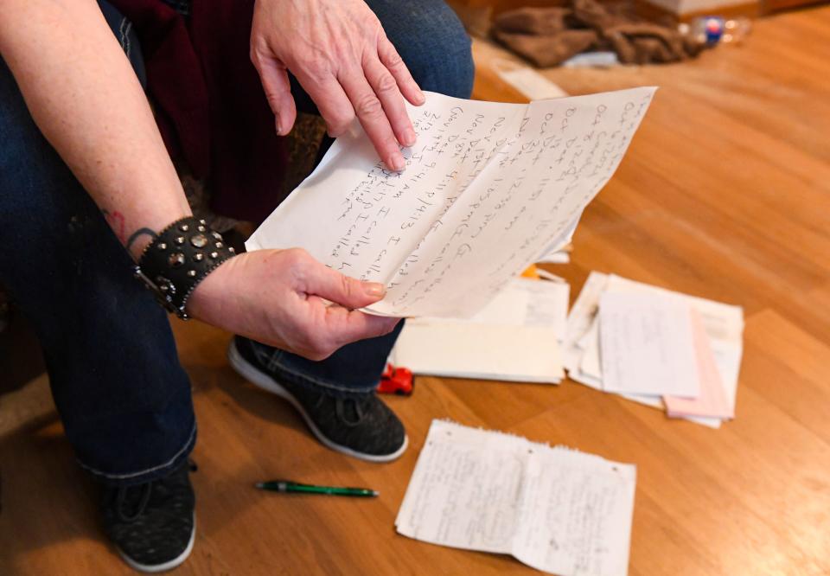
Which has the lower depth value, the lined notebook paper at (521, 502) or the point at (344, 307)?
the point at (344, 307)
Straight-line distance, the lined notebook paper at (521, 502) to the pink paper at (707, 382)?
30.2 cm
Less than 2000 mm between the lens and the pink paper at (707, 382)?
yep
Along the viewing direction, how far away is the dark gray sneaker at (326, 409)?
128.1 cm
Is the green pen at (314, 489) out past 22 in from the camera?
yep
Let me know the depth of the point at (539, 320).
145.8 cm
